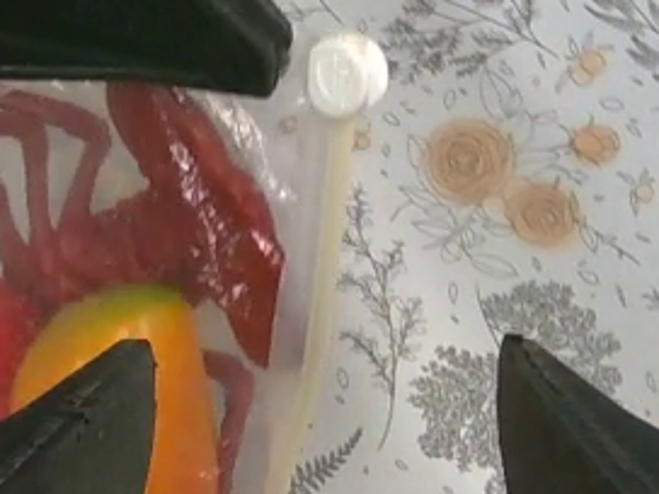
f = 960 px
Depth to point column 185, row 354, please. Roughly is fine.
About 24 cm.

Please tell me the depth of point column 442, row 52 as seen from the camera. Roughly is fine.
About 44 cm.

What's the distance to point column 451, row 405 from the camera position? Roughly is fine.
About 39 cm.

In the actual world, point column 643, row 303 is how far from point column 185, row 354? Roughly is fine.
About 22 cm.

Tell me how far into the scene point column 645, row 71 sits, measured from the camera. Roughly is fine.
About 42 cm.

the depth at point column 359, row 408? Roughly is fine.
About 40 cm.

